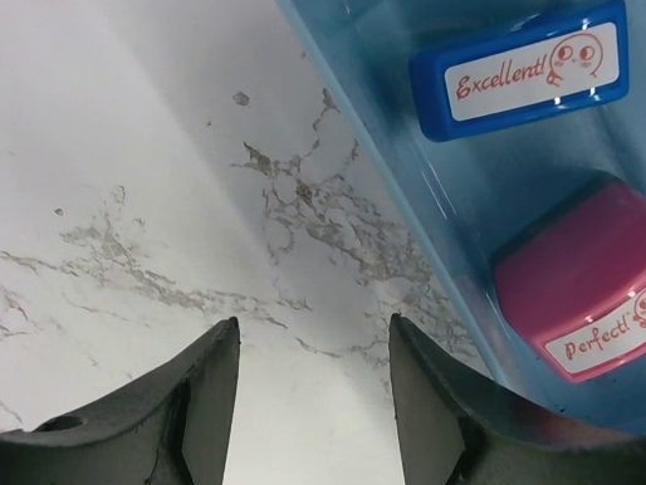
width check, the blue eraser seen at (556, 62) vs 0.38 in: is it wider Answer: yes
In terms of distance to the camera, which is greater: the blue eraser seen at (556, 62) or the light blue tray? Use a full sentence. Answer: In this photo, of the blue eraser seen at (556, 62) and the light blue tray, the more distant one is the light blue tray.
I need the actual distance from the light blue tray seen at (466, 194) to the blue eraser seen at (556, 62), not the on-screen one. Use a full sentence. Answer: The distance from the light blue tray seen at (466, 194) to the blue eraser seen at (556, 62) is 1.8 in.
